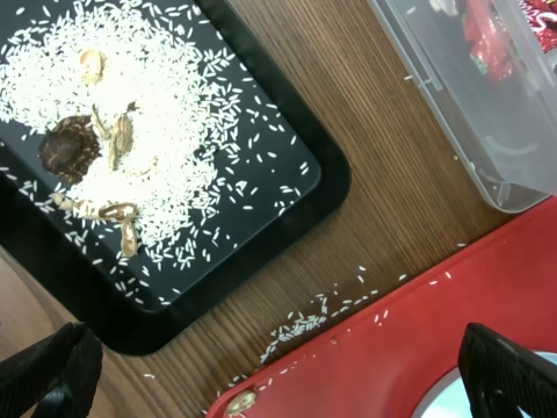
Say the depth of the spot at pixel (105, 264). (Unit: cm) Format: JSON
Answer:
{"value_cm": 26.2}
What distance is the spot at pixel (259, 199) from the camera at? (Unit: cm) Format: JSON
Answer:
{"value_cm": 26.1}
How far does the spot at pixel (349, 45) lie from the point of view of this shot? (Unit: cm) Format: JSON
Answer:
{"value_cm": 25.0}
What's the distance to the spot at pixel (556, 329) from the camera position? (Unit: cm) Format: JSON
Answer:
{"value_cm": 30.3}
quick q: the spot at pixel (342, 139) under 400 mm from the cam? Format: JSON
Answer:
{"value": true}
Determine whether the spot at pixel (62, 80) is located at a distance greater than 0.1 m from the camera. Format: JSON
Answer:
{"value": true}
